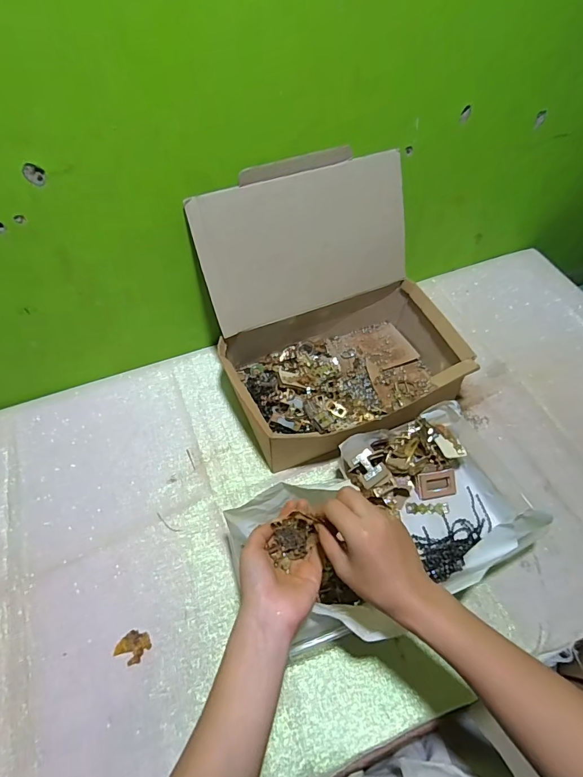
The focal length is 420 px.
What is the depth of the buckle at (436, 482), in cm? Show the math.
Edge pixels: (416, 488), (455, 481)
True size: about 5.7 cm
Size in the image = sqrt((455 - 416)^2 + (488 - 481)^2) = 40 px
Distance = focal length * true size / size in the image = 420 * 5.7 / 40 = 59.9 cm
